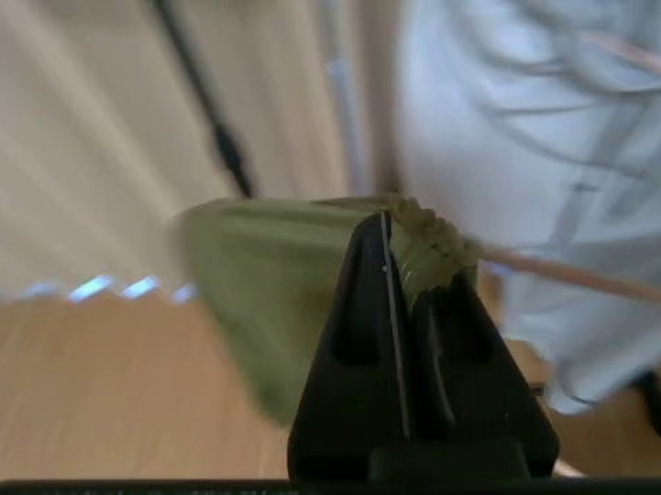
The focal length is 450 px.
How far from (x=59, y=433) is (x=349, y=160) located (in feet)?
3.455

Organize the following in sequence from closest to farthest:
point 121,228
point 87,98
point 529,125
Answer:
point 529,125 < point 87,98 < point 121,228

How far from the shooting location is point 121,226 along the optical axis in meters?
1.024

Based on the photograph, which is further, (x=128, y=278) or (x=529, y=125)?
(x=128, y=278)

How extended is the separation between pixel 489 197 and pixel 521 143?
97mm

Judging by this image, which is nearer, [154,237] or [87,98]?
[87,98]

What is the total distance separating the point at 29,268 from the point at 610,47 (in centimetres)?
132.8

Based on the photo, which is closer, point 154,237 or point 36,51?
point 36,51

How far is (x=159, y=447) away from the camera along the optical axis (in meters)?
1.147

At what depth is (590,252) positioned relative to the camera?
0.475 metres

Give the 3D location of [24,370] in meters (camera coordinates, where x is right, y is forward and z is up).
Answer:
(-0.855, 1.304, -0.346)

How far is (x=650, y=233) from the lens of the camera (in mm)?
393

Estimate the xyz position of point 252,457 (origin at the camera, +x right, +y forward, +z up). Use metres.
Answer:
(-0.188, 1.095, -0.508)

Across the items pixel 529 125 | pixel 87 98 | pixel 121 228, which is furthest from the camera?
pixel 121 228

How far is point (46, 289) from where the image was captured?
1307 millimetres

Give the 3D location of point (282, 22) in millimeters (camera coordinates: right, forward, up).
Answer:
(-63, 598, 300)

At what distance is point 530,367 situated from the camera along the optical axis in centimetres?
108.6

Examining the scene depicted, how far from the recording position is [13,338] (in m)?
1.355

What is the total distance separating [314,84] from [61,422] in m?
1.123

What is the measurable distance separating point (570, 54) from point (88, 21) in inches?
23.00

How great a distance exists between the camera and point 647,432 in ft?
3.182

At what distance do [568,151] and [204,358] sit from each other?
1053 millimetres

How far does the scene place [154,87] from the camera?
0.685 m
